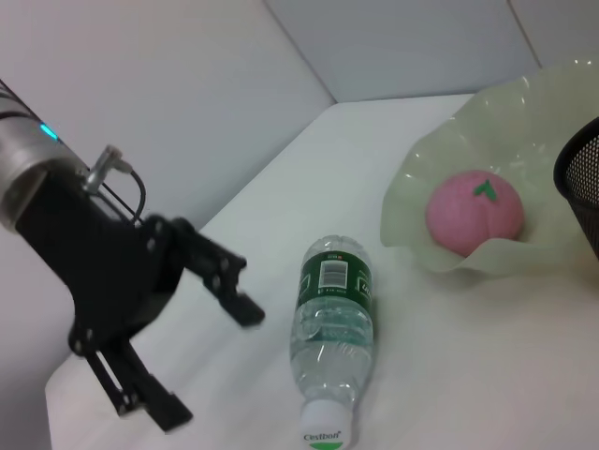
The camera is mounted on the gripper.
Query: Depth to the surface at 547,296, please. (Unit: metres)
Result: Close to 0.366 metres.
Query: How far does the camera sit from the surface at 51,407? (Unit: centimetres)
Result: Approximately 71.2 centimetres.
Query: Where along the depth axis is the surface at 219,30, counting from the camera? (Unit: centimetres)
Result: Roughly 82.7 centimetres.
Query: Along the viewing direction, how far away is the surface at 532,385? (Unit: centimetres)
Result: The surface at 532,385 sits about 32.6 centimetres away.
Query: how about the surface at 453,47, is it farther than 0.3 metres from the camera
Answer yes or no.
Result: yes
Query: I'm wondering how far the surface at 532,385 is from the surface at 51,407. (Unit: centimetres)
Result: The distance is about 60.5 centimetres.
